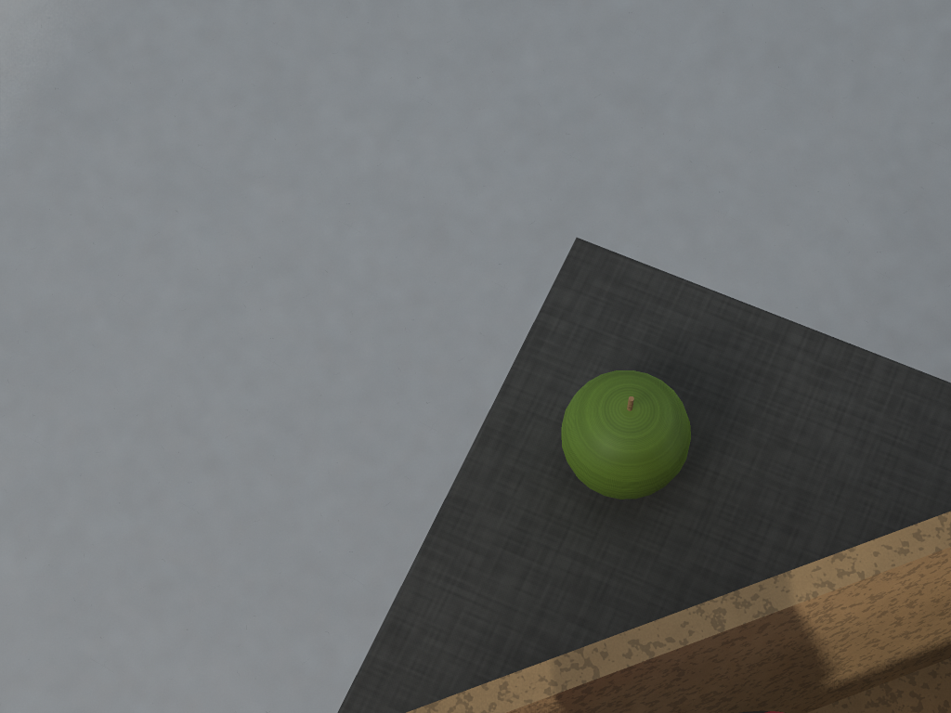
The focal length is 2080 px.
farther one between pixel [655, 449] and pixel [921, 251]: pixel [921, 251]
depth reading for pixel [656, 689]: 80.5 centimetres
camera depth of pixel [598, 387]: 95.1 centimetres
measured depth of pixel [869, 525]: 97.4 centimetres
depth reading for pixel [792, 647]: 82.6 centimetres
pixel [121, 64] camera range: 193.8 centimetres
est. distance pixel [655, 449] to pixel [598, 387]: 3.9 centimetres
